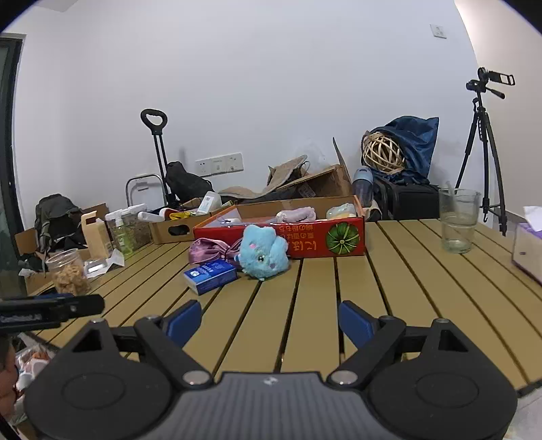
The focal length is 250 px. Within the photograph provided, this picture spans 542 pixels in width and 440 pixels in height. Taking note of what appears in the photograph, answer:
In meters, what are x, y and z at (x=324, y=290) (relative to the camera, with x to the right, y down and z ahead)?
(0.072, 0.063, 0.337)

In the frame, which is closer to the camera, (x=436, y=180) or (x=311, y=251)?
(x=311, y=251)

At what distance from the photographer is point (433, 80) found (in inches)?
33.88

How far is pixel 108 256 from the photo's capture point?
0.65 metres

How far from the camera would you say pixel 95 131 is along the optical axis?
1.24 metres

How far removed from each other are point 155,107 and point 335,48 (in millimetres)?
1005

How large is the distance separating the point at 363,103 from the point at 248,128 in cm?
56.8

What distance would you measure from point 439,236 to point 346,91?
34.81 inches

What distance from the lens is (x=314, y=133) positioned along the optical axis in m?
1.08

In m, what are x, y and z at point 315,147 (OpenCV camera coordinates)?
(0.195, -0.438, 1.064)

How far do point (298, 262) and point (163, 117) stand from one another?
3.315ft

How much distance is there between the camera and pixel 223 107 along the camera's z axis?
1112 mm

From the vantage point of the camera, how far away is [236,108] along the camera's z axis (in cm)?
110.4

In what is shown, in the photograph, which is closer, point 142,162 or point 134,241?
point 134,241

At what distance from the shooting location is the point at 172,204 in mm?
1017

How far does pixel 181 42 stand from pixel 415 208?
1.44 metres

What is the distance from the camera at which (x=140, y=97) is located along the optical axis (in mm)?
1142

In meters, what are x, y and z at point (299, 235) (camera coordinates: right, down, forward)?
(0.049, -0.017, 0.433)

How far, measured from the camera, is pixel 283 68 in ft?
3.27

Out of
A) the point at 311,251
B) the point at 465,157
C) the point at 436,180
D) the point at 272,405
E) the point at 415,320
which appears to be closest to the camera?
the point at 272,405

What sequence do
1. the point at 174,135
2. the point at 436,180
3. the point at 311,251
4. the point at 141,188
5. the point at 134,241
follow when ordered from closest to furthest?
the point at 311,251 < the point at 134,241 < the point at 436,180 < the point at 174,135 < the point at 141,188

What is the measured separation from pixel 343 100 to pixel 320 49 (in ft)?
0.98

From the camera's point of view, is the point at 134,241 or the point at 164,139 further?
the point at 164,139
